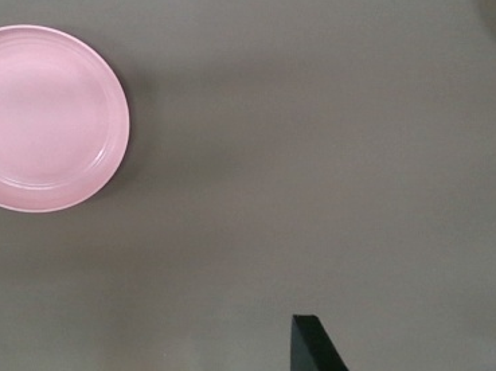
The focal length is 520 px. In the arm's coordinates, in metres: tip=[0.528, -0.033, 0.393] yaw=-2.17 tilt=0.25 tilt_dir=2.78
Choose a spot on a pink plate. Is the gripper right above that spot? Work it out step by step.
Pink plate: at (31, 118)
Spot straight below the gripper: (137, 63)
Offset right in the image ~ -0.114 m
Offset up in the image ~ -0.053 m
Image right, in the arm's axes = (cos(yaw), sin(yaw)) = (cos(-2.17), sin(-2.17)) = (-0.564, -0.826)
Image up, in the arm's axes = (-sin(yaw), cos(yaw)) = (0.826, -0.564)
Move = offset right * image right + offset up * image up = -0.114 * (-0.564, -0.826) + (-0.053) * (0.826, -0.564) = (0.021, 0.124) m
New position = tip + move = (0.528, -0.033) + (0.021, 0.124) = (0.549, 0.091) m
Distance to move = sqrt(0.021**2 + 0.124**2) = 0.126 m
Lined up (within 0.02 m)? 0.126 >= 0.02, so no
